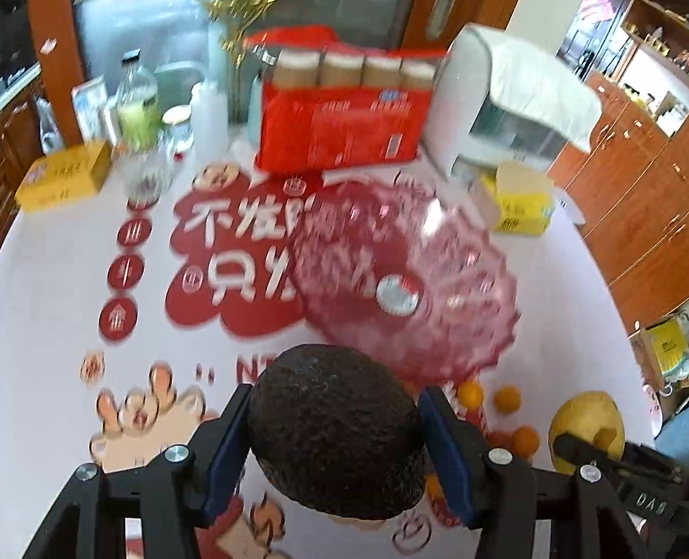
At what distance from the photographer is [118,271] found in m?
0.352

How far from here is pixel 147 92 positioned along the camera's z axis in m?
0.397

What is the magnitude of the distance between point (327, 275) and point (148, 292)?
22.1 cm

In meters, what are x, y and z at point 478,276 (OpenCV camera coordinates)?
(0.175, -0.006, 0.401)

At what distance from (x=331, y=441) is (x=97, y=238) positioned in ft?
1.547

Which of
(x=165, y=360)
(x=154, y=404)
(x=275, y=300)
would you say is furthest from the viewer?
(x=275, y=300)

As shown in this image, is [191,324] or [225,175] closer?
[191,324]

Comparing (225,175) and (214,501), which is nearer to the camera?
(214,501)

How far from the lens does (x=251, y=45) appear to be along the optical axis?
0.325m

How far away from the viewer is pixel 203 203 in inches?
17.21

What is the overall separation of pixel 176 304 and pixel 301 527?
11.02 inches

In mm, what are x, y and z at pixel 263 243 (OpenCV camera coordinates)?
(-105, -47, 416)

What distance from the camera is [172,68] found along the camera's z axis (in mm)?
363

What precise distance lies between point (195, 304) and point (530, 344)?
45.1cm

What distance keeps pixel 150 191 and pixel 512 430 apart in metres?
0.609

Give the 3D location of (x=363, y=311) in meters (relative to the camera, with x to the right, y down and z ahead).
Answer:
(0.022, 0.038, 0.385)

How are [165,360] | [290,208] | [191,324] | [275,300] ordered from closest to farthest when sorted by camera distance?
[165,360] → [191,324] → [275,300] → [290,208]

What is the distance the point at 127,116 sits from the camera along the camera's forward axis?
1.290 ft

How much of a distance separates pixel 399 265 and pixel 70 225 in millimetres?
510

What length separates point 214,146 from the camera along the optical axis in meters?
0.487

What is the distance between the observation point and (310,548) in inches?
9.14

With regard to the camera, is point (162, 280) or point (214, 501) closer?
point (214, 501)

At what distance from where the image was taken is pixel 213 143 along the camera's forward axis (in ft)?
1.584
